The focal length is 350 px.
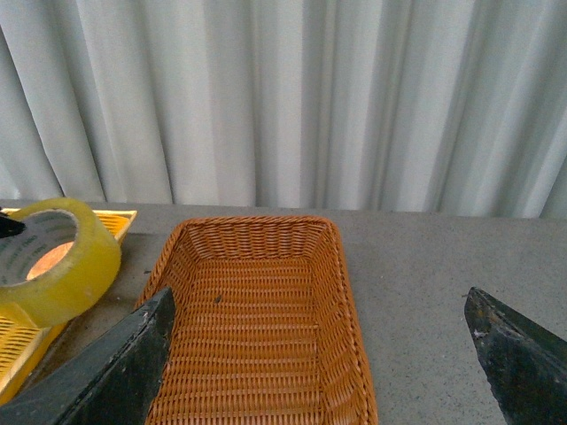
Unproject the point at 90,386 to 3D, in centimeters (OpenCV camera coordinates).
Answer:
(-3.6, 3.1, 6.4)

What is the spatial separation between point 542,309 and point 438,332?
0.532ft

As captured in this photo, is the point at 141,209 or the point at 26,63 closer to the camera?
the point at 26,63

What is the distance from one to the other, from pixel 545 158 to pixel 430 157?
0.205 m

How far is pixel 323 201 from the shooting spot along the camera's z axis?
74.9 centimetres

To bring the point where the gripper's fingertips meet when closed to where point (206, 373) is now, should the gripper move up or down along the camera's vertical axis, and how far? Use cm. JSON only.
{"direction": "down", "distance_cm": 14.5}

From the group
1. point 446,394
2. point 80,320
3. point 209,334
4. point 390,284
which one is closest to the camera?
point 446,394

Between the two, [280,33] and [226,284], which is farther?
[280,33]

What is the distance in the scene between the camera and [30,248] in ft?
1.238

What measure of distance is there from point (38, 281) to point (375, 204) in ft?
1.988

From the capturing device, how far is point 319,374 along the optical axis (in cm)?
37.6

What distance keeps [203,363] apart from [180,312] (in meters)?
0.085

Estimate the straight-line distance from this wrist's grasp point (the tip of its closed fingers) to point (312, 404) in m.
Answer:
0.296

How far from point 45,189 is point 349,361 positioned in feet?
2.310

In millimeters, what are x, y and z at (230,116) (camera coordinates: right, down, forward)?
(-94, -177, 622)

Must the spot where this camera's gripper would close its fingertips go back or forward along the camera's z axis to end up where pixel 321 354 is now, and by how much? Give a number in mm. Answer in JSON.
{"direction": "forward", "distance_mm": 291}

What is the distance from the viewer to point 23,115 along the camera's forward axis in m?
0.635

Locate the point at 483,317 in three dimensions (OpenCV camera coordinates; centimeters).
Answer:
(5.3, 2.7, 9.3)

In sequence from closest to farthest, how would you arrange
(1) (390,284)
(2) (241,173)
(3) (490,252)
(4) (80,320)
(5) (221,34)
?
(4) (80,320) < (1) (390,284) < (5) (221,34) < (3) (490,252) < (2) (241,173)

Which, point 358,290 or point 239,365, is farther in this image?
point 358,290

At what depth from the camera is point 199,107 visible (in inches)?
24.29

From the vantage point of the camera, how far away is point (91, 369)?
6.8 centimetres

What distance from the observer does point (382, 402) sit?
14.14 inches

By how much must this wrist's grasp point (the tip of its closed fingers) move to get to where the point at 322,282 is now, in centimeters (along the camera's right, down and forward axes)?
(4.4, 6.5, 37.2)

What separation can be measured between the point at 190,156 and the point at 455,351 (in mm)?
541

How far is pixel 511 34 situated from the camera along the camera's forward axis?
1.808ft

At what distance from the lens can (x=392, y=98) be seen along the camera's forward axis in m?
0.635
